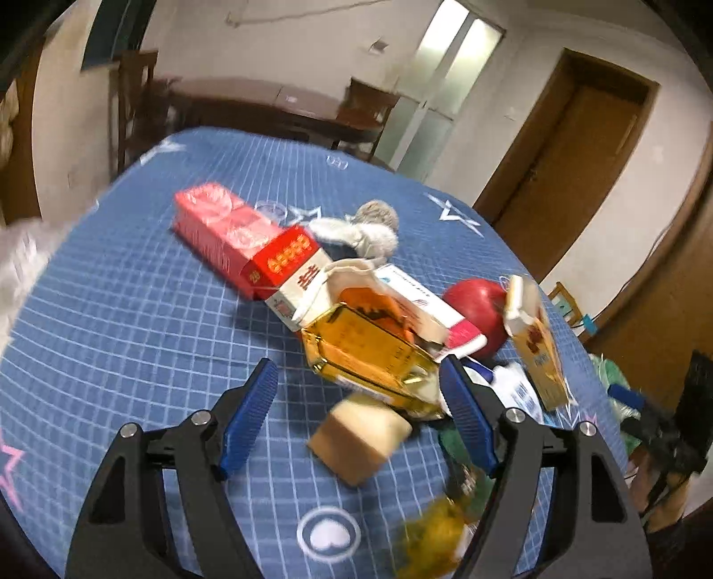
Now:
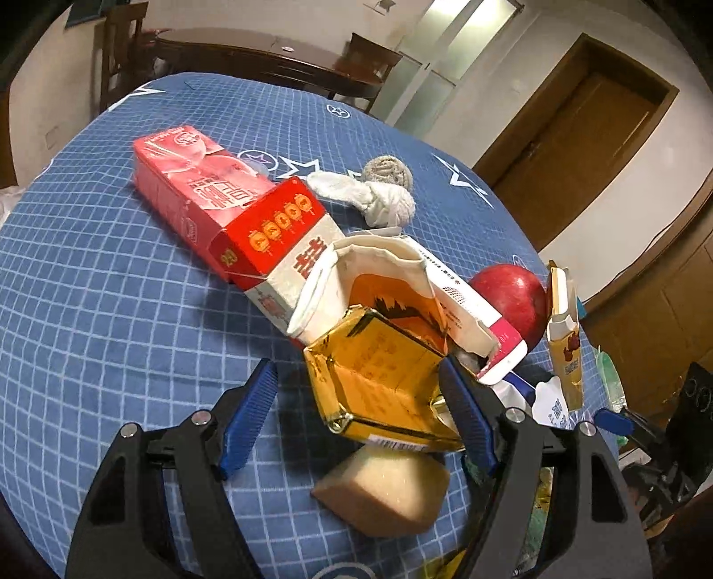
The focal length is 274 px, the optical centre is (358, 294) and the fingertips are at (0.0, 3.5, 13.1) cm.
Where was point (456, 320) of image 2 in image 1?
[418, 319]
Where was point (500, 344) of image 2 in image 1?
[456, 335]
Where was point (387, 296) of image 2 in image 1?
[365, 304]
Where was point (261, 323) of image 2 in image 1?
[276, 326]
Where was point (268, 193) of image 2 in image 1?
[279, 235]
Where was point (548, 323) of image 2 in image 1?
[504, 319]
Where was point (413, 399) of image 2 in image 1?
[380, 369]
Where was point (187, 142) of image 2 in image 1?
[217, 198]
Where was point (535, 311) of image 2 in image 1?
[496, 313]
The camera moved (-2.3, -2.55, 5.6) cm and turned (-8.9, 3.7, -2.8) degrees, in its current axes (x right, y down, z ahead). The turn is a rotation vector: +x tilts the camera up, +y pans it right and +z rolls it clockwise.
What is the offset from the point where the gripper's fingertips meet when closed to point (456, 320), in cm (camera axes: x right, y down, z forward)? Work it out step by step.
In image 1: (418, 319)
Lens distortion: small
Corrected for the turn = (418, 319) rotated by (8.9, -3.7, 2.8) degrees = (399, 279)
Parallax in x = 399 - 456 = -57 px
Pixels from centre = 399 - 358 = 41 px
Depth = (focal length * move right - pixels from centre * move ahead) / parallax = (274 * (-2.3) - 41 * 5.6) / (-57) = (-630.2 - 229.6) / (-57) = -859.8 / (-57) = 15.1 cm
Right of the camera ≈ 5.6 cm
Down from the camera ≈ 1.5 cm
From the fingertips = (right, down, depth) - fingertips = (5.6, 1.5, 15.1) - (0.0, 3.5, 13.1) = (5.6, -2.0, 2.0) cm
Would closing now pinch that exact spot? no
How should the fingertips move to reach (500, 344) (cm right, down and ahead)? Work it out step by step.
In image 1: (456, 335)
Lens distortion: too large to triangulate
Depth ≈ 14.0 cm
Right of the camera ≈ 8.1 cm
Down from the camera ≈ 2.8 cm
From the fingertips = (right, down, depth) - fingertips = (8.1, 2.8, 14.0) - (0.0, 3.5, 13.1) = (8.1, -0.7, 0.9) cm
Would closing now pinch that exact spot? no
